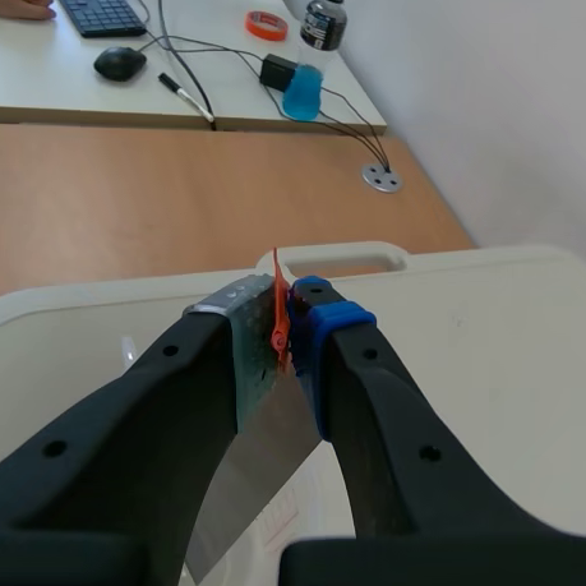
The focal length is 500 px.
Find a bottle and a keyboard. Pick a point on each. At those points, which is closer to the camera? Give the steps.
Bottle: pixel (327, 18), depth ≈ 76.0 cm
Keyboard: pixel (97, 8), depth ≈ 89.2 cm
Compare the depths: 76.0 < 89.2
Closer to the camera: bottle
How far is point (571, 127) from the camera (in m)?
0.649
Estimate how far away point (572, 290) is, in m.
0.451
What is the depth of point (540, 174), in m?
0.701
